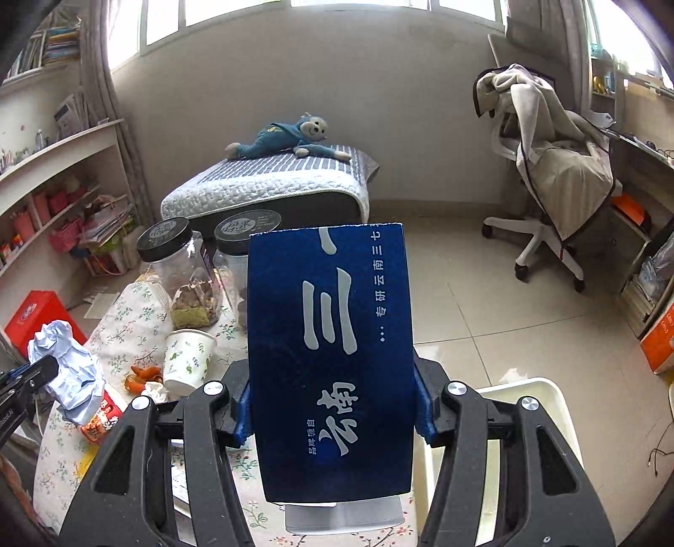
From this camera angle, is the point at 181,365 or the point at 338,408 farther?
the point at 181,365

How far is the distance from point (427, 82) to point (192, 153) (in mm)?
1131

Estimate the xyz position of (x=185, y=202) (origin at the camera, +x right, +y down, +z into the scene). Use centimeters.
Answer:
(-40.7, -19.6, 59.4)

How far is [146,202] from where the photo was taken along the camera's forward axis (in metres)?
1.08

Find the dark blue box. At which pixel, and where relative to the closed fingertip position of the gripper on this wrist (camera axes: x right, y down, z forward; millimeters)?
(331, 362), offset (-3, -9, -50)

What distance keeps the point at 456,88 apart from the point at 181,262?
4.047 ft

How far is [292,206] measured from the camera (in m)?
0.57

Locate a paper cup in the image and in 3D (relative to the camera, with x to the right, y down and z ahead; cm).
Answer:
[188,358], at (-19.0, 10.5, 28.0)

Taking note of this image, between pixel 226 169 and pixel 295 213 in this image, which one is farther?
pixel 226 169

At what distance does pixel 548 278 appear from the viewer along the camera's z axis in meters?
0.82

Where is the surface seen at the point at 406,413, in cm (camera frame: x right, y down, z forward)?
(2.3, 4.7, 7.7)

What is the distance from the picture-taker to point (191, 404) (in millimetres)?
64

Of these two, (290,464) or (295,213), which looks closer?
(290,464)

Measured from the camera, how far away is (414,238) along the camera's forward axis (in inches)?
42.41

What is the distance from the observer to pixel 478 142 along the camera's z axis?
3.297 feet

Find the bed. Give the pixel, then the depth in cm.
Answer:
(270, 185), 56.7 cm

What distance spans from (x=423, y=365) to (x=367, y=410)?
2.9 cm

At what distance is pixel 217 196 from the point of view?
1.901 ft

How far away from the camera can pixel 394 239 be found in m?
0.09

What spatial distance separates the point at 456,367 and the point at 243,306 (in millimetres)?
534
